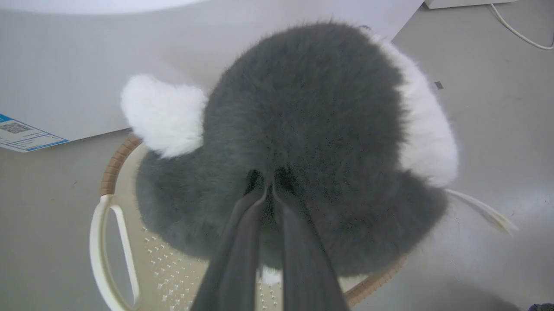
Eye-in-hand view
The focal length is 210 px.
Operator: Determine the additional camera distance of the spot at (482,46) over the spot at (49,239). Tell me briefly.
Robot: 20.6 cm behind.
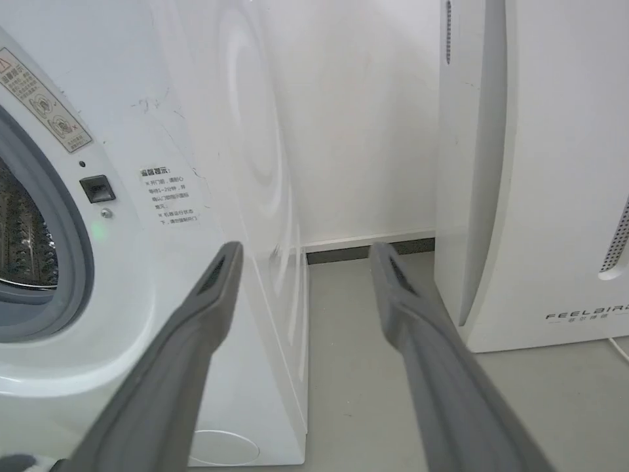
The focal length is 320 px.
Operator: Determine the additional camera distance of the spot at (279,37) over the spot at (284,292). Tell me briefly.
Robot: 15.1 cm behind.
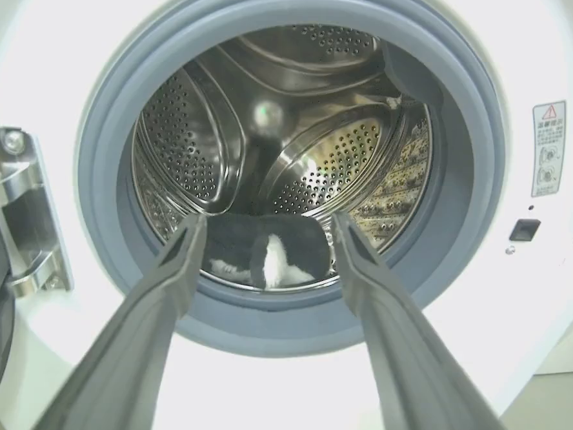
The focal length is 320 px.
Operator: Determine the additional camera distance of the spot at (364,382) over the spot at (489,115). Tell me briefly.
Robot: 14.5 cm behind.
